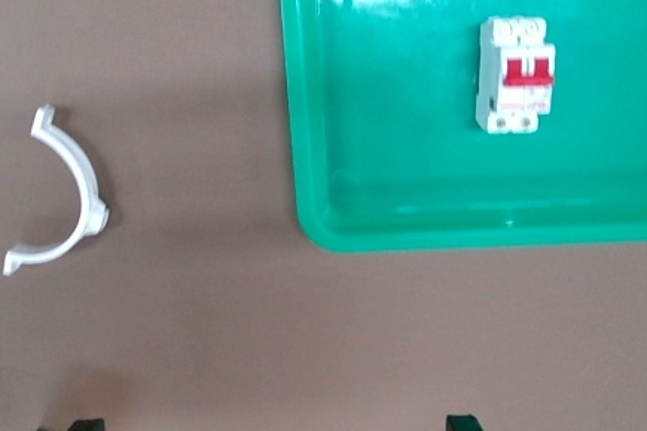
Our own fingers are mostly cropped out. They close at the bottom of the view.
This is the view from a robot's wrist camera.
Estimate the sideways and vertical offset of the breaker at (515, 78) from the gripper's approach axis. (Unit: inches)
5.7 inches to the right, 5.0 inches up
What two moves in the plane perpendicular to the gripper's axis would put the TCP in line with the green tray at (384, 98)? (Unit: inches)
2.7 inches to the right, 4.7 inches up
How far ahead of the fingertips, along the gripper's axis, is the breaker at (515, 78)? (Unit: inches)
roughly 8.9 inches
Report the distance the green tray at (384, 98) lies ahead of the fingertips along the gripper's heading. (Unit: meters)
roughly 0.304 meters
